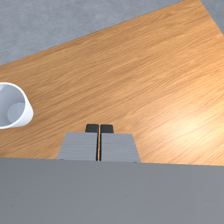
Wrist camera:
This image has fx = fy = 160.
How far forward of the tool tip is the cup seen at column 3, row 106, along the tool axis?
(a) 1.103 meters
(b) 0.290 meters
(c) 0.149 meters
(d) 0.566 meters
(c)

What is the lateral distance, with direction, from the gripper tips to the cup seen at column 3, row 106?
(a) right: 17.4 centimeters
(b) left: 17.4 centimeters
(b)

